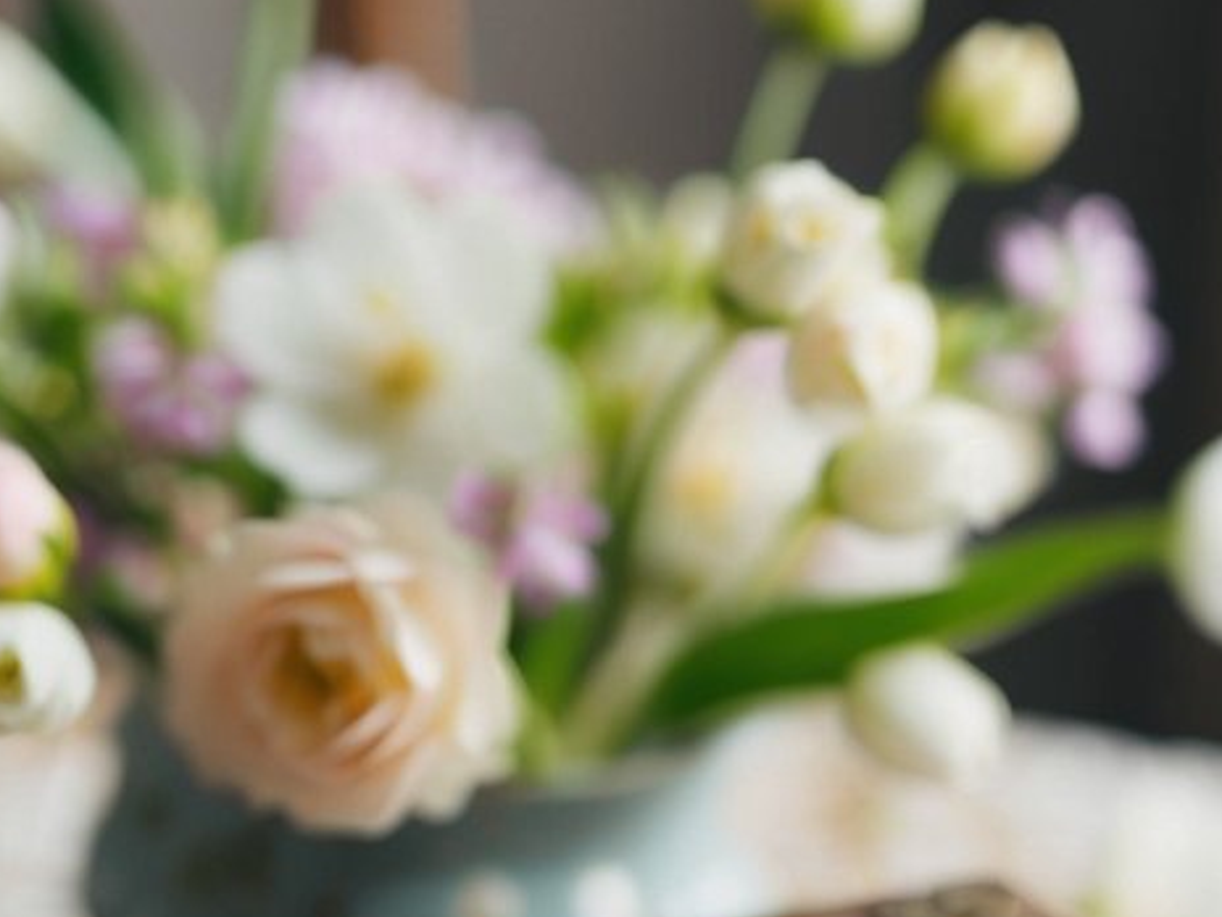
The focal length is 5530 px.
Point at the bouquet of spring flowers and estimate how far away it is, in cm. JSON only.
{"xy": [409, 386], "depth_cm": 85.1}
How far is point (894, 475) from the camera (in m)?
0.847
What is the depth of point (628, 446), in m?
0.894
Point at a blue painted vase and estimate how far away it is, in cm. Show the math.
Position in the image: (401, 881)
Edges: (85, 894), (746, 855)
Apparent size = sqrt((746 - 85)^2 + (894 - 855)^2) = 662 px
Real size ≈ 10.8 cm
Depth = focal length * real size / apparent size = 5530 * 10.8 / 662 = 90.2 cm
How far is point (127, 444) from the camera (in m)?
0.892
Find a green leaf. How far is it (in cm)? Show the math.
Position in the image: (907, 617)
Edges: (638, 715), (1162, 528)
Apparent size = sqrt((1162 - 638)^2 + (715 - 528)^2) = 556 px
Real size ≈ 9.0 cm
Depth = focal length * real size / apparent size = 5530 * 9.0 / 556 = 89.5 cm
